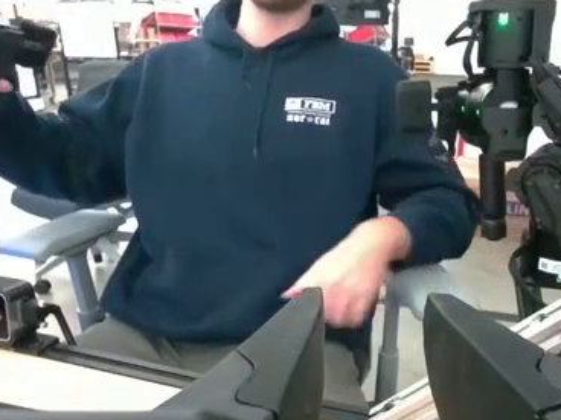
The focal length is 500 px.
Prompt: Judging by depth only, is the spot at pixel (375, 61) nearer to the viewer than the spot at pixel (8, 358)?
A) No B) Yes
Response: A)

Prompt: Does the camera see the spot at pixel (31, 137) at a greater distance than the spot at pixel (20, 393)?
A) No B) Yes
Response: B)

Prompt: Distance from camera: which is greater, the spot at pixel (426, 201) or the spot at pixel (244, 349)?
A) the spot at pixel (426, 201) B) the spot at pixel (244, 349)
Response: A)

